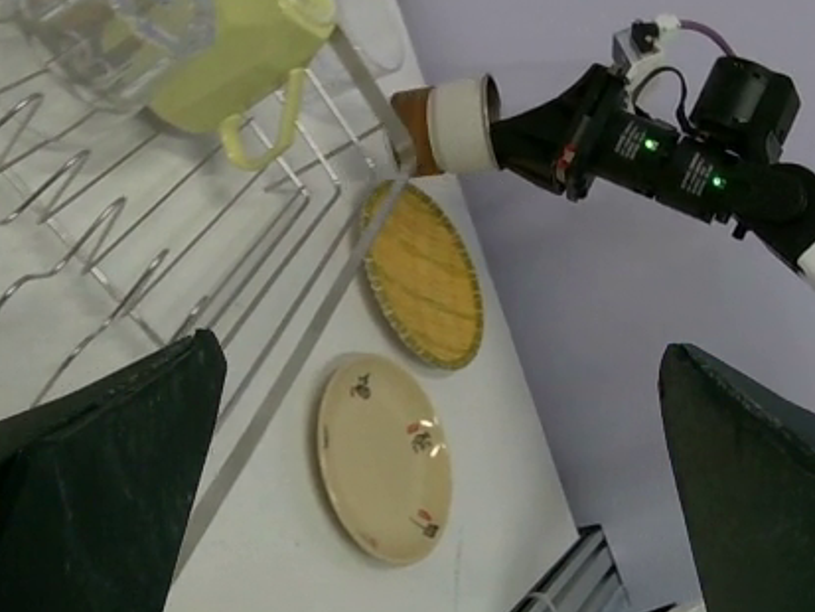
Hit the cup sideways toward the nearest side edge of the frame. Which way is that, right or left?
Left.

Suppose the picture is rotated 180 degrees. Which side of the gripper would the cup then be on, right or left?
Right.

